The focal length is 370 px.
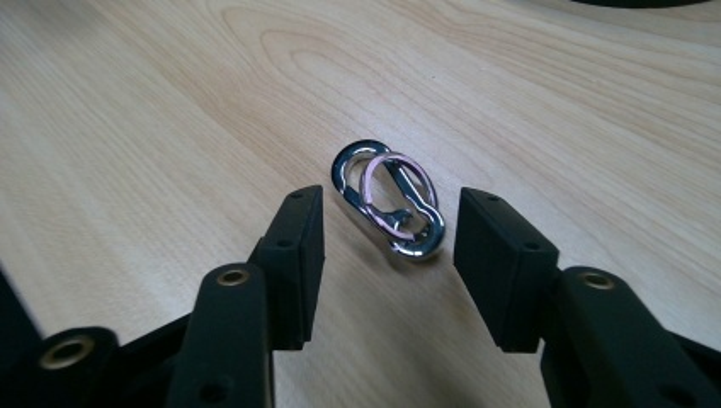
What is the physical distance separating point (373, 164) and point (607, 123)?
0.279 feet

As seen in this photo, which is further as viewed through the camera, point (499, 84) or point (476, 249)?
point (499, 84)

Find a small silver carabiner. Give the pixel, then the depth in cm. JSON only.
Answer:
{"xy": [388, 199], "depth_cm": 12.6}

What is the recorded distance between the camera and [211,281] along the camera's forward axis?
6.8cm

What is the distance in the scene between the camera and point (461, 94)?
0.142 meters

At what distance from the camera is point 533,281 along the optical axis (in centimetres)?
7.0

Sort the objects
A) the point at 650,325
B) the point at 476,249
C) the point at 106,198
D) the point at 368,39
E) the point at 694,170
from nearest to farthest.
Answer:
the point at 650,325 < the point at 476,249 < the point at 694,170 < the point at 106,198 < the point at 368,39

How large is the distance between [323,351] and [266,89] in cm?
10.7

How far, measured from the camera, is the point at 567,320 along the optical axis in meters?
0.062

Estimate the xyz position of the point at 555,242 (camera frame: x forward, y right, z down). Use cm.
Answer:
(11.4, 6.0, 1.2)

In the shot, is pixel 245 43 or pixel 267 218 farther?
pixel 245 43

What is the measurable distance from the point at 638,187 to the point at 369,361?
101mm

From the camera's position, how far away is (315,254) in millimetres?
85

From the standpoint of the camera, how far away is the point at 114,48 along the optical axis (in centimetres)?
17.8

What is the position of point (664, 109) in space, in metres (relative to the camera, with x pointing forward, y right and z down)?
(0.130, 0.108, -0.033)

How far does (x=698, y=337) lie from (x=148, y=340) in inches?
5.23

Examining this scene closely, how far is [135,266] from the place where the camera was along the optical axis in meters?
0.126

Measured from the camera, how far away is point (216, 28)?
0.176 metres
